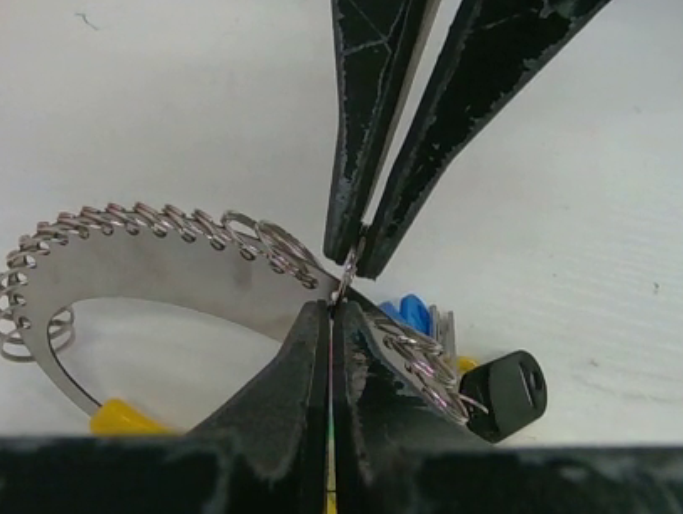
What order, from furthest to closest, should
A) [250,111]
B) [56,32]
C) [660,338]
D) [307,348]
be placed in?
1. [56,32]
2. [250,111]
3. [660,338]
4. [307,348]

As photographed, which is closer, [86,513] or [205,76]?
[86,513]

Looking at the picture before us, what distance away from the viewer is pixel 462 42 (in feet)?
0.312

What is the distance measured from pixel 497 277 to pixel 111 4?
0.224 meters

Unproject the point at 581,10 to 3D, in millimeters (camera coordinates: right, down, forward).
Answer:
(32, -33, 86)

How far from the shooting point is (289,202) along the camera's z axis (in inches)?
9.98

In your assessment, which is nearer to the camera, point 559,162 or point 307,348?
point 307,348

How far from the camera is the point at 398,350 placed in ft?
0.489

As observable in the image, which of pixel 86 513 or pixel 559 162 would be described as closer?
pixel 86 513

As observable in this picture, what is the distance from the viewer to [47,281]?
178 mm

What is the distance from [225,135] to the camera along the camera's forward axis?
27.0cm

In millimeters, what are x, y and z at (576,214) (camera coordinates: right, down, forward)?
(90, -16, 249)

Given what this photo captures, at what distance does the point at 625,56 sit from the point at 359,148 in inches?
8.81

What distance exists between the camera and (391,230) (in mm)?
128

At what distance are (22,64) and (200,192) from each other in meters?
0.114

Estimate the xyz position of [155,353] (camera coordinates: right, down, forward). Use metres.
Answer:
(-0.063, 0.033, 0.225)

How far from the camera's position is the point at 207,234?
0.513 feet

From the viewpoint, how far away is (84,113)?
0.277 metres

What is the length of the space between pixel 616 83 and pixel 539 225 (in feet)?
0.279

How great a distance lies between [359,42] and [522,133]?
0.601 ft

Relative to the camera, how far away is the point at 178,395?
218mm

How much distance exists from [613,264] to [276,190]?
12.9cm

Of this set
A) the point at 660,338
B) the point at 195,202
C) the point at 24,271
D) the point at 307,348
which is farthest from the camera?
the point at 195,202
